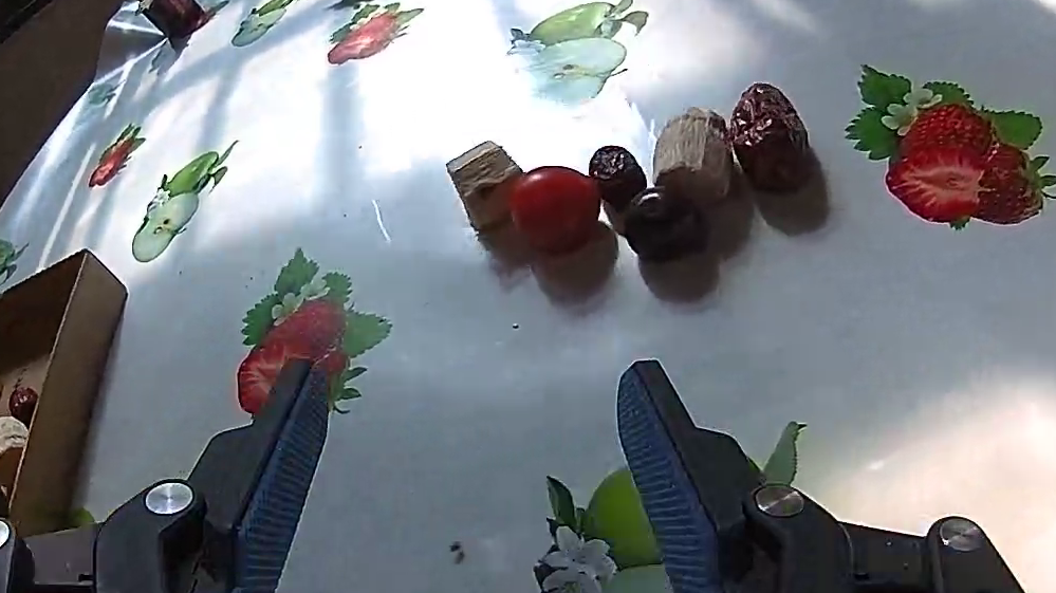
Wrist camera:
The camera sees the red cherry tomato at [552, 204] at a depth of 22.2cm.
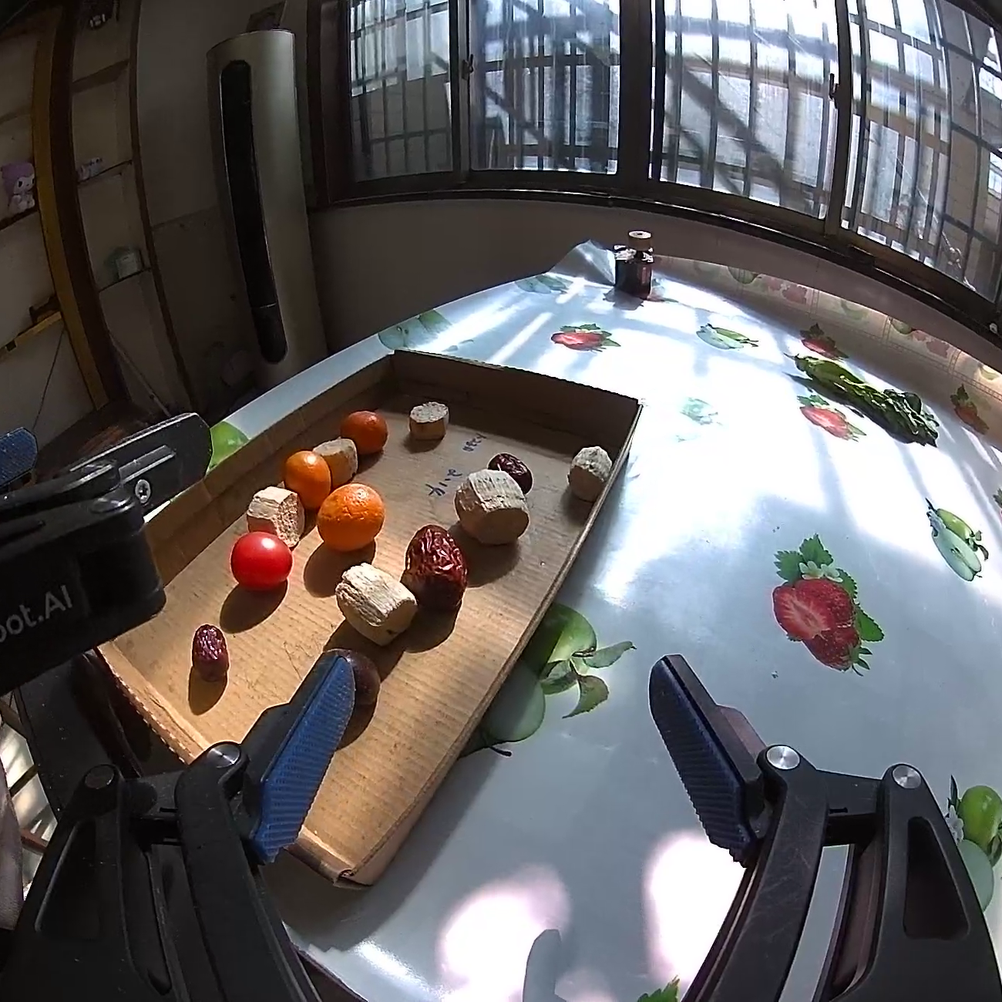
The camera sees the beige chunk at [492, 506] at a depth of 22.3cm.
